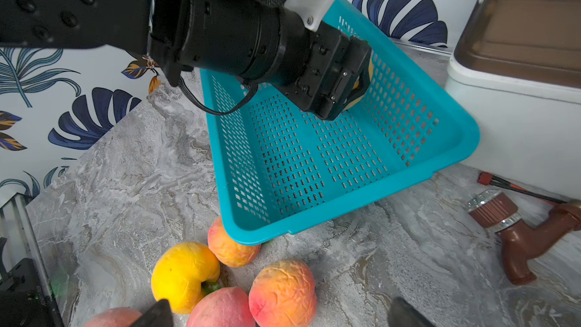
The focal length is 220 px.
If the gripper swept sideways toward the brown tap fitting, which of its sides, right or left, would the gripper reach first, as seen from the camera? left
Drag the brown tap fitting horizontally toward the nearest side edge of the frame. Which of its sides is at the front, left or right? right
